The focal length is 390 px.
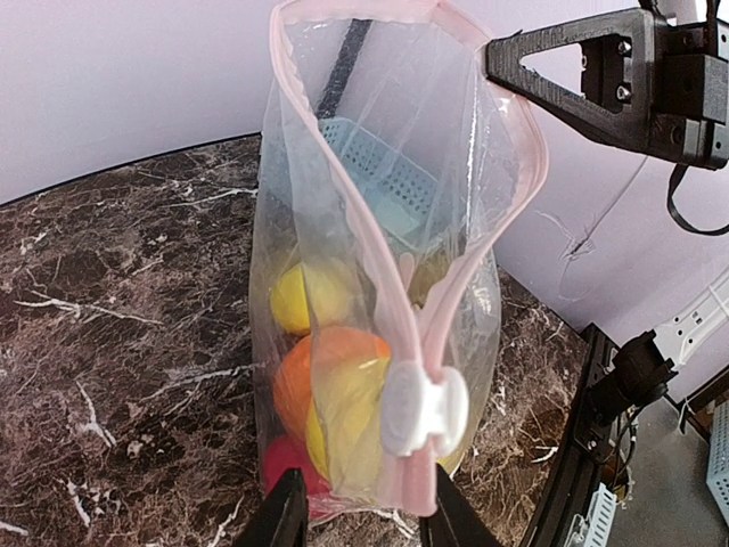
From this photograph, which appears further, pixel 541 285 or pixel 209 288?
pixel 541 285

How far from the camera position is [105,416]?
273 millimetres

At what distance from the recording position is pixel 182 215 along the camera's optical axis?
1.548 feet

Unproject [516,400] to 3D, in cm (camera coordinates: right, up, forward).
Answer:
(20.8, -16.1, 45.7)

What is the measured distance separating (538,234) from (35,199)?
2.685ft

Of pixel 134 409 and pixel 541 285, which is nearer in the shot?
pixel 134 409

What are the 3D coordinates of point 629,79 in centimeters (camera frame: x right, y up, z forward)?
(11.8, 8.5, 12.4)

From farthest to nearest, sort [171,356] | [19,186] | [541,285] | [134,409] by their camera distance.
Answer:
1. [541,285]
2. [19,186]
3. [171,356]
4. [134,409]

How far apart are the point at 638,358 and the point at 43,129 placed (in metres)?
0.84

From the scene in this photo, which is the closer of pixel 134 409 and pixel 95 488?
pixel 95 488

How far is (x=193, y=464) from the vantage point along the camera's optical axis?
278 mm

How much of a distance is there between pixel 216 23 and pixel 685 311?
76.5 centimetres

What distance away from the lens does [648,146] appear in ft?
0.43

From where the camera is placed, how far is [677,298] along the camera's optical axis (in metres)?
0.55

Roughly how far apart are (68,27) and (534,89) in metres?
0.51

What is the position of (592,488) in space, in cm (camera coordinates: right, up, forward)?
(30.8, -27.5, 38.8)

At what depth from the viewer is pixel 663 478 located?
0.43m

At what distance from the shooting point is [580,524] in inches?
13.52

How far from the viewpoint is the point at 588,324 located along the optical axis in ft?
2.22

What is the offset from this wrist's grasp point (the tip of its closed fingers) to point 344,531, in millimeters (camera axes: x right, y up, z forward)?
(-11, -162, 189)

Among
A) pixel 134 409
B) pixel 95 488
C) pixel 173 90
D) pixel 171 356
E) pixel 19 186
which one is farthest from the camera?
pixel 173 90

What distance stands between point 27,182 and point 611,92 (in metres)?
0.63

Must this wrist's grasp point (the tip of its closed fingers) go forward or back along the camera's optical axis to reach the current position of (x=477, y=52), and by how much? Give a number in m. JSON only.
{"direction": "forward", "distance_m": 0.054}

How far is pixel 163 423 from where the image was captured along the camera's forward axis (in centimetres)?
29.2

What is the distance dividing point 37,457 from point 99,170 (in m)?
0.43

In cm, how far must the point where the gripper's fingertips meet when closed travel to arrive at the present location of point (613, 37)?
19.3

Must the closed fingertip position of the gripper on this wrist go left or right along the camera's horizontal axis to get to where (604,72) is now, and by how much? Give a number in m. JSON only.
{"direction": "right", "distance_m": 0.112}
